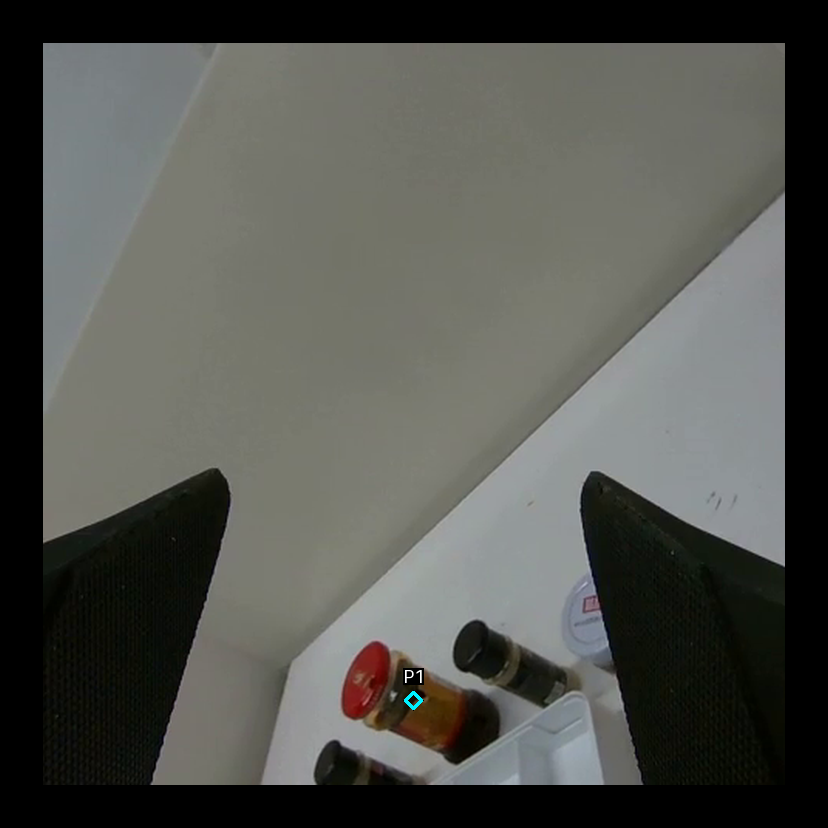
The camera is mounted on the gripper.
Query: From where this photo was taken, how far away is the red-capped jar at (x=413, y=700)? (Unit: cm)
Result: 50.6
